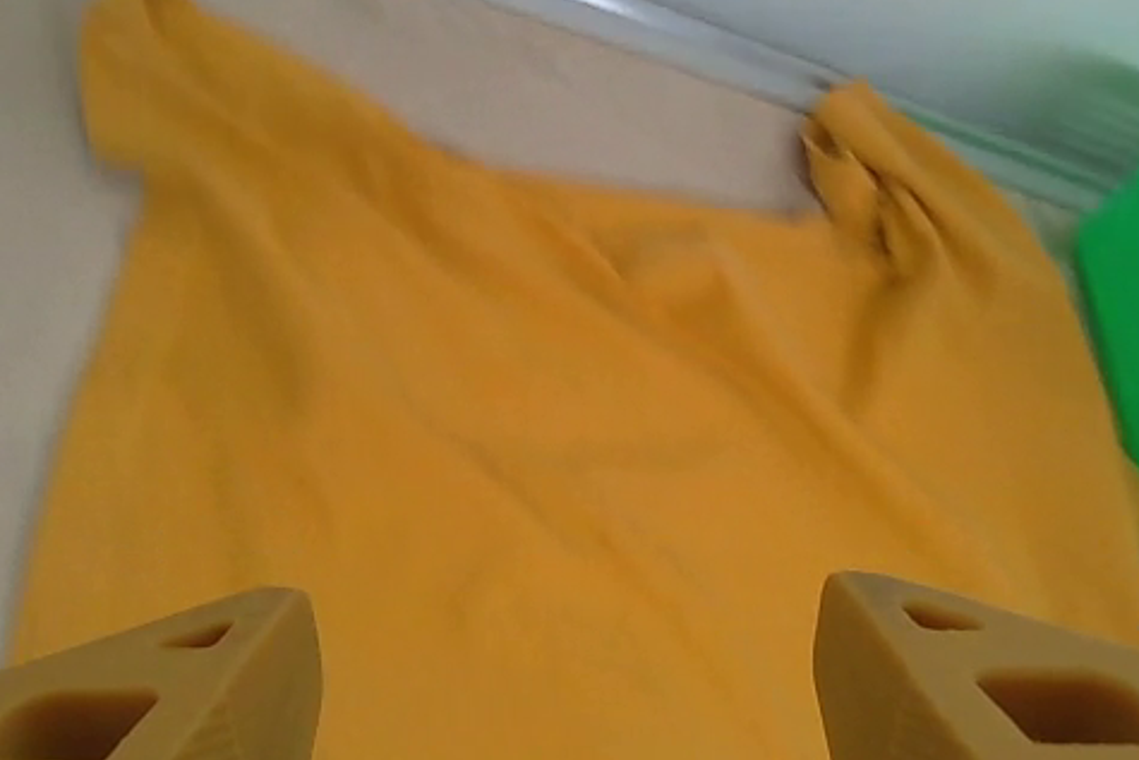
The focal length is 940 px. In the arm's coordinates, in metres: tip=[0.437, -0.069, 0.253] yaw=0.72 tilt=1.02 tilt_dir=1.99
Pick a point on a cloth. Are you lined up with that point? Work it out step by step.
Cloth: pixel (562, 406)
Going straight down, the gripper lands at: (211, 721)
Error right in the picture: about 0.111 m
Error up in the picture: about 0.116 m
Picture right, in the arm's axes = (cos(yaw), sin(yaw)) = (cos(0.72), sin(0.72)) = (0.752, 0.659)
Picture up, in the arm's axes = (-sin(yaw), cos(yaw)) = (-0.659, 0.752)
Move = error right * picture right + error up * picture up = 0.111 * (0.752, 0.659) + 0.116 * (-0.659, 0.752) = (0.007, 0.160) m
New position = tip + move = (0.437, -0.069) + (0.007, 0.160) = (0.444, 0.091) m
Length of the move = sqrt(0.007^2 + 0.160^2) = 0.160 m
Lined up (within 0.02 m)? 0.160 >= 0.02, so no
